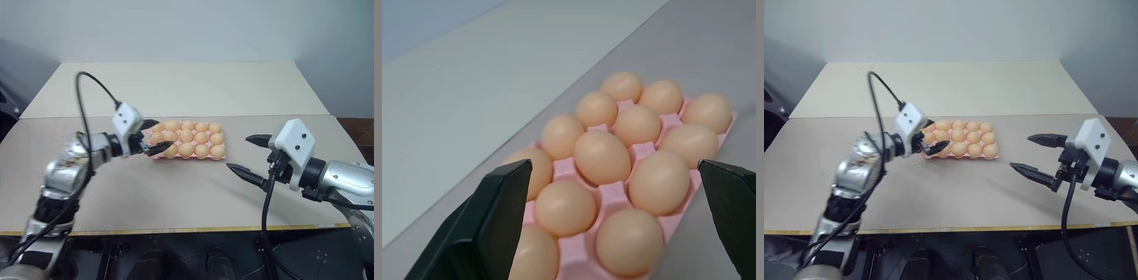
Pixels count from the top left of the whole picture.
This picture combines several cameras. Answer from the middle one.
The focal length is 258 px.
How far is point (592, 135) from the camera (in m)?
0.19
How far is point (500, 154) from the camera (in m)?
0.27
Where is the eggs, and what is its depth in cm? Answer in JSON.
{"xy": [602, 156], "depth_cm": 18.4}
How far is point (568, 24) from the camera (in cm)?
49.5
